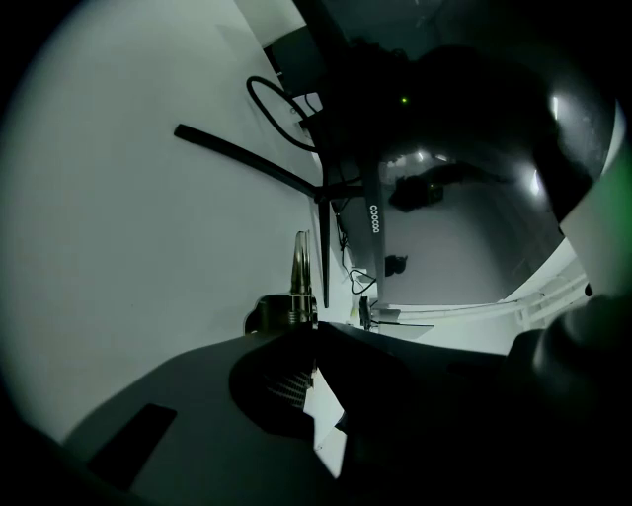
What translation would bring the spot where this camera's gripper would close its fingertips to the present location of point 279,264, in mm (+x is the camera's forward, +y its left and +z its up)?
(72, 51, 36)

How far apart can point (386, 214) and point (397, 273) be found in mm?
139

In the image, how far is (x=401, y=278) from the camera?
263 millimetres

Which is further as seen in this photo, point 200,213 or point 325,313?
point 325,313

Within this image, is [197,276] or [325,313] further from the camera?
[325,313]

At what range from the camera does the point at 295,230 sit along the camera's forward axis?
0.217 meters

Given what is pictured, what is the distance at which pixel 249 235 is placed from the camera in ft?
0.457

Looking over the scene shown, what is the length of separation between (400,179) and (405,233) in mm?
78

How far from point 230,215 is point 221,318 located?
0.088 meters

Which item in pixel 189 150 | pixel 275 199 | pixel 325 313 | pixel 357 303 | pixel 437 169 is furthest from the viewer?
pixel 357 303

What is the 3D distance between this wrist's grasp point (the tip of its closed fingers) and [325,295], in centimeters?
18.6

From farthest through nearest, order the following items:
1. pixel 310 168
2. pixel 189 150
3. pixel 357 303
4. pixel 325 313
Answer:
pixel 357 303 → pixel 325 313 → pixel 310 168 → pixel 189 150

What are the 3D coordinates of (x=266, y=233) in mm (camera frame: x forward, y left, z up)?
(161, 54, 19)

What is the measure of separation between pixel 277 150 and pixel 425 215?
8.07 inches

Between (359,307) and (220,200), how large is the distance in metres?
0.601

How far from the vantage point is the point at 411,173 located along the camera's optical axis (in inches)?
4.70

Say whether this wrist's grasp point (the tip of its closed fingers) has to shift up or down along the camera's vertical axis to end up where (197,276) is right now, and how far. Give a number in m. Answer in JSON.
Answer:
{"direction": "up", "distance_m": 0.035}

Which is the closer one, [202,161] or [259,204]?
[202,161]

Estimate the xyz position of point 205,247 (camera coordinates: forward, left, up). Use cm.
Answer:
(9.8, 8.2, 0.2)

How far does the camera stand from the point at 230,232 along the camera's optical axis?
0.119 m

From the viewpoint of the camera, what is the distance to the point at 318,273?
0.928ft

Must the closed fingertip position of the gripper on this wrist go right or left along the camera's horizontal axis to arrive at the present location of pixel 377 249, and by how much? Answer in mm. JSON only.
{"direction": "right", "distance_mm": 88}

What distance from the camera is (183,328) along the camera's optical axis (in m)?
0.076

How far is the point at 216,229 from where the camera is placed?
10.7 cm

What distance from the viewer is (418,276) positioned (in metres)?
0.243

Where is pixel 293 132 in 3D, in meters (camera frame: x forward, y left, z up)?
(0.209, 0.035, 0.195)

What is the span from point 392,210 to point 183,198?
198mm
